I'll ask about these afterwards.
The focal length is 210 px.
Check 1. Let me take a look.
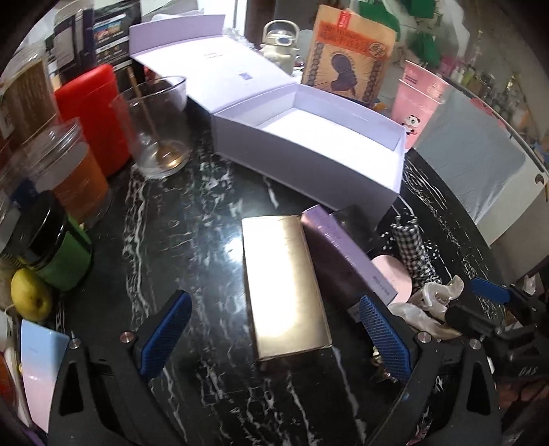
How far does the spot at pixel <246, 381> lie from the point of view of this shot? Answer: About 122 millimetres
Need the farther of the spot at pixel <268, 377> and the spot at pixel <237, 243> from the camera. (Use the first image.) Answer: The spot at pixel <237, 243>
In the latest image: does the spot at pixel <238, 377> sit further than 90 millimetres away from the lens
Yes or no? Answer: Yes
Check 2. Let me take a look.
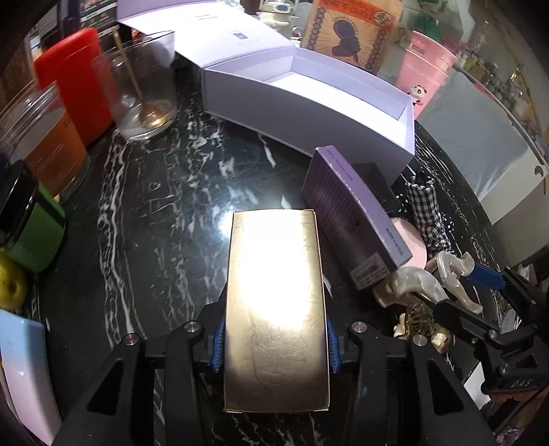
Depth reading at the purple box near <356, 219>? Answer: About 113 millimetres
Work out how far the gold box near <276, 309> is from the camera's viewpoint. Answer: About 85 millimetres
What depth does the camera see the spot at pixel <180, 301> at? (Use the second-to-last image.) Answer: About 95 millimetres
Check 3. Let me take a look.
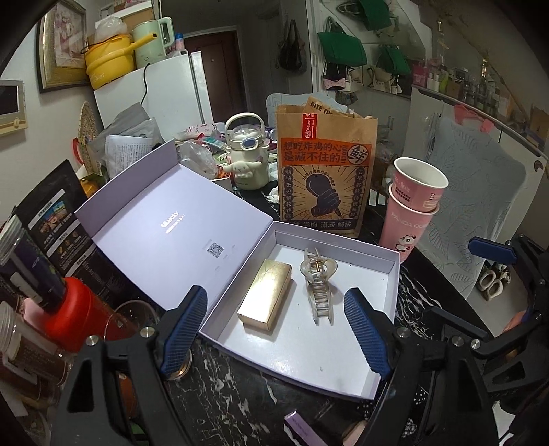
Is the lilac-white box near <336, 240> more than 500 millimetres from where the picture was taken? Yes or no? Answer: No
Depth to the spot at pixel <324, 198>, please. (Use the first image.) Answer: About 219 millimetres
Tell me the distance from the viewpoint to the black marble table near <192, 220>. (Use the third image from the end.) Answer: About 197 millimetres
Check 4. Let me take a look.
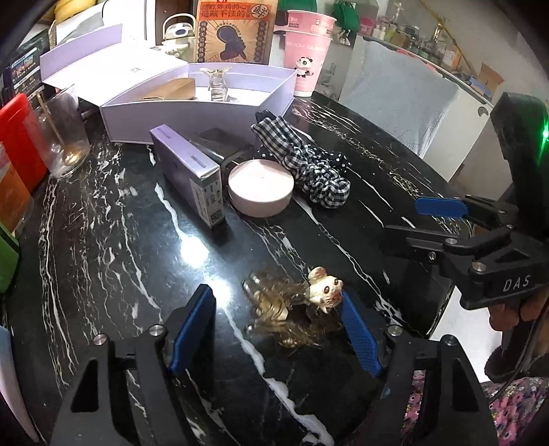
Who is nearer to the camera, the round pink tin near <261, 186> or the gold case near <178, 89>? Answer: The round pink tin
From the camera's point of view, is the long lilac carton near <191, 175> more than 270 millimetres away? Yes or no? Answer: No
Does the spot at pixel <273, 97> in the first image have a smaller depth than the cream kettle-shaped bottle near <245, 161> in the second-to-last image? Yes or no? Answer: Yes
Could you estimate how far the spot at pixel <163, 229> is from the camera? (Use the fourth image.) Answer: About 144 millimetres
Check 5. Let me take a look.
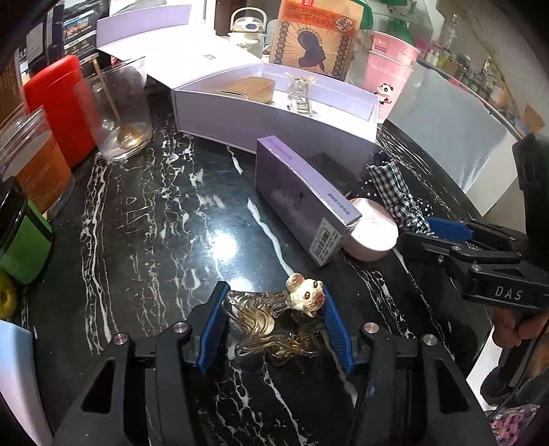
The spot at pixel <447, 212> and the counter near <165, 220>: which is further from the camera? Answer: The spot at pixel <447, 212>
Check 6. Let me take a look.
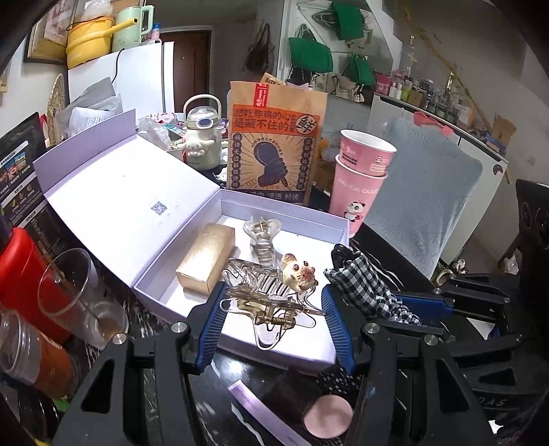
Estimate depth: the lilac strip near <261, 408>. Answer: About 127 millimetres
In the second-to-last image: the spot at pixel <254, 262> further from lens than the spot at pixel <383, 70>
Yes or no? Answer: No
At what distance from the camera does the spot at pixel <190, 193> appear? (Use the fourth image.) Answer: About 137 millimetres
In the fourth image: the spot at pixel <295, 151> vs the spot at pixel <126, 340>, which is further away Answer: The spot at pixel <295, 151>
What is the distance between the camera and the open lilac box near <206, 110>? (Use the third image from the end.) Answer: About 164 millimetres
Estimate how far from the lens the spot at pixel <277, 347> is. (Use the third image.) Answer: About 257 millimetres
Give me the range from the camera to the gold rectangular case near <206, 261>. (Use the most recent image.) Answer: About 251 millimetres
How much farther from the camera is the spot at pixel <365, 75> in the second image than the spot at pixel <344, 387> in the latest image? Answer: 85 millimetres
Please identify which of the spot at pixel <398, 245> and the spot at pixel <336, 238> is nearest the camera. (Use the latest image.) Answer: The spot at pixel <336, 238>
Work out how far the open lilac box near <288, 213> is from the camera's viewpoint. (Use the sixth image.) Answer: About 338 millimetres
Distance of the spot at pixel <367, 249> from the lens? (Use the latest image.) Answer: About 349 millimetres
